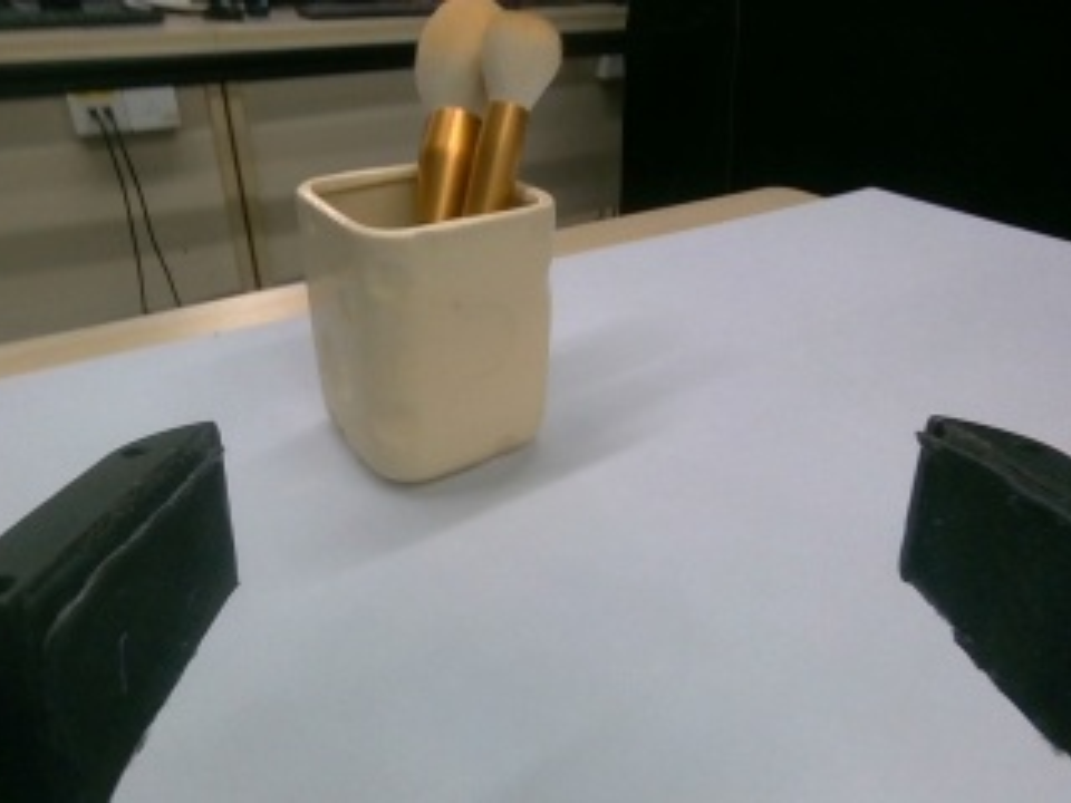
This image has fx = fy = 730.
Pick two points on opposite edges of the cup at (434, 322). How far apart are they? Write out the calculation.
Physical size ≈ 9.4 cm
Edge pixels: (312, 322), (547, 322)
Apparent size = 547 − 312 = 235 px
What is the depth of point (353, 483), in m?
0.30
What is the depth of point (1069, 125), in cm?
99.0
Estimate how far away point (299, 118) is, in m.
1.45
